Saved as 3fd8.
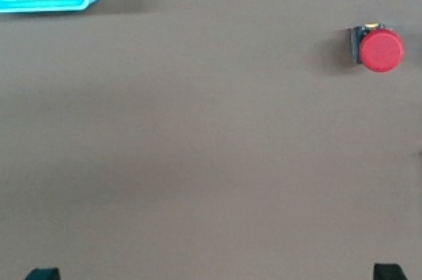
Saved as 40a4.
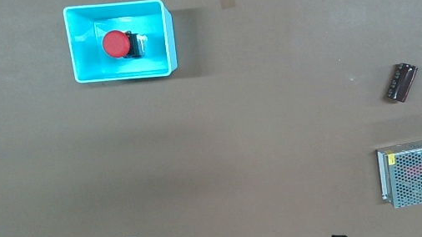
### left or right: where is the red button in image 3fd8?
Right.

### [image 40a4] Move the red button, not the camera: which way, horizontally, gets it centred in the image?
Right.

